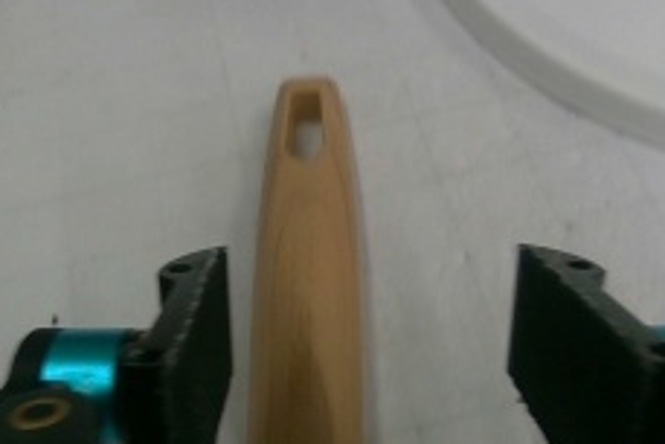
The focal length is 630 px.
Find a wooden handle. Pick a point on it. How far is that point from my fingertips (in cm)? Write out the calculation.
Where the fingertips would meet: pixel (357, 309), depth ≈ 11.2 cm
Wooden handle: pixel (306, 399), depth ≈ 11.8 cm
Forward = object depth - fingertip depth = 11.8 - 11.2 = 0.6 cm
Right of the fingertips ≈ -0.9 cm
Down from the fingertips ≈ 1.7 cm
Straight-line distance = √(forward² + right² + down²) = √(0.6² + (-0.9)² + 1.7²) = 2.0 cm
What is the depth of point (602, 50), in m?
0.16
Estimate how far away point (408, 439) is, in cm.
13.5
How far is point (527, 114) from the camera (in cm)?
16.5
